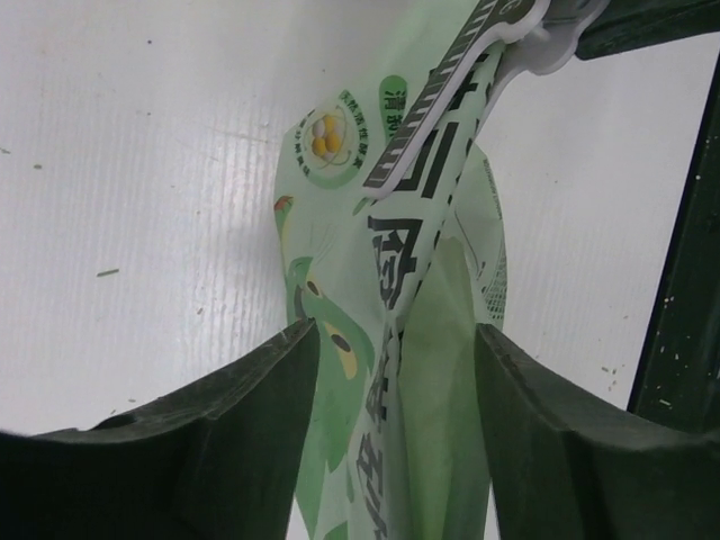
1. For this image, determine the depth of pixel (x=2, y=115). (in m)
0.261 m
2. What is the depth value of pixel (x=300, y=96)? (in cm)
27.4 cm
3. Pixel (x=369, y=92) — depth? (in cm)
16.9 cm
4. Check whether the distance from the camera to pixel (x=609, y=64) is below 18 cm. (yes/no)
No
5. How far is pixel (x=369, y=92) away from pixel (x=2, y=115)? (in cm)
20.2 cm
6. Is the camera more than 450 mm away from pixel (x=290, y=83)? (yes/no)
No
